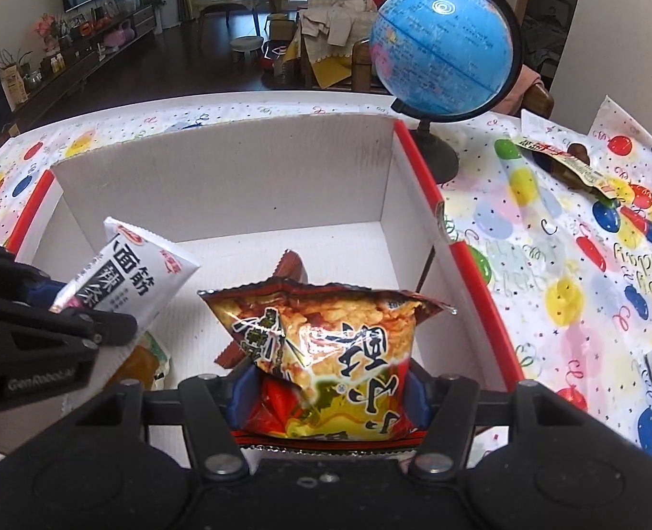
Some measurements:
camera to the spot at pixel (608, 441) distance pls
4.9 centimeters.
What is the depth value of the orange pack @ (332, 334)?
11.8 centimeters.
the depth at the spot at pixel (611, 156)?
38.5 centimeters.
